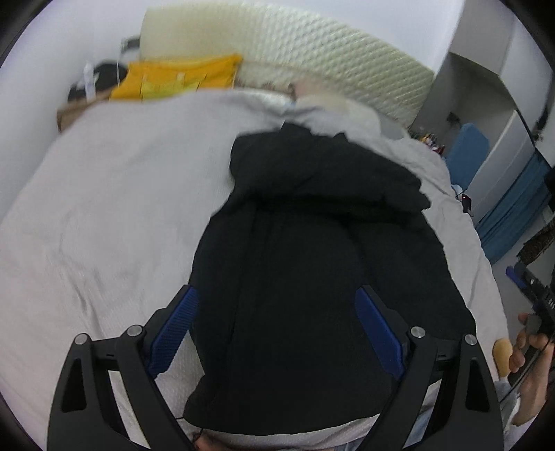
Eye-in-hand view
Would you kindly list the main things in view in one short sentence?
I can see a bed with a pale cover, a padded headboard, a yellow pillow, a black garment, a mirror and two black gripper fingers.

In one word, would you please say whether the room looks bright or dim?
Bright

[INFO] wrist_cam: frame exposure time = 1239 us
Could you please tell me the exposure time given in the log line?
The exposure time in the log line is 1239 us.

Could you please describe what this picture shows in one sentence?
A dark garment is spread out on a bed in a bedroom, with black gripper fingers reaching in from the bottom of the view.

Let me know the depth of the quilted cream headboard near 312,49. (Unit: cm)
About 78.6 cm

